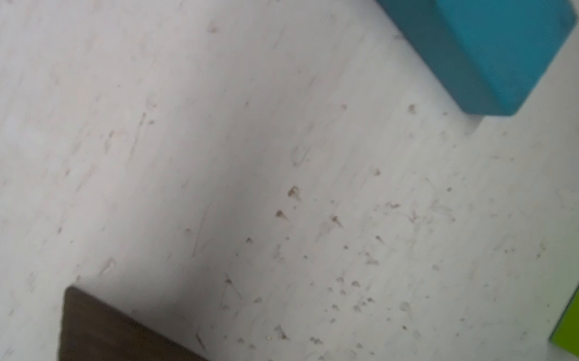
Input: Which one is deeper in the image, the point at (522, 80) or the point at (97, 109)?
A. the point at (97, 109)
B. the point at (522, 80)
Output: B. the point at (522, 80)
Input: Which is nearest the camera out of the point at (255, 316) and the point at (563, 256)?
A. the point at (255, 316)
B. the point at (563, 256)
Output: A. the point at (255, 316)
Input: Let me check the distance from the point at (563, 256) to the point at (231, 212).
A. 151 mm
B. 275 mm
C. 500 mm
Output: A. 151 mm
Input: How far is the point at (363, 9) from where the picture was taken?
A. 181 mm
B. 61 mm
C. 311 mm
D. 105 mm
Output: D. 105 mm
